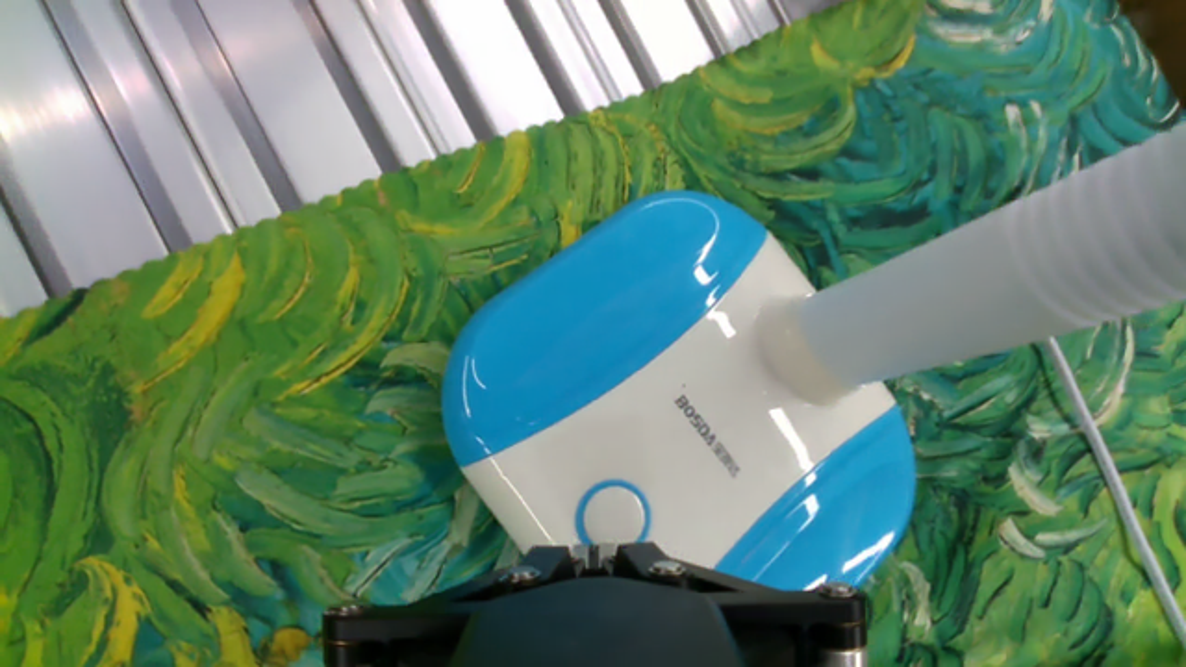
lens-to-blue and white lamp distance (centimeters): 30.4
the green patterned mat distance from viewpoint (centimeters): 28.0
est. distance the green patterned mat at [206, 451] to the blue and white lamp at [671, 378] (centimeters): 16.1
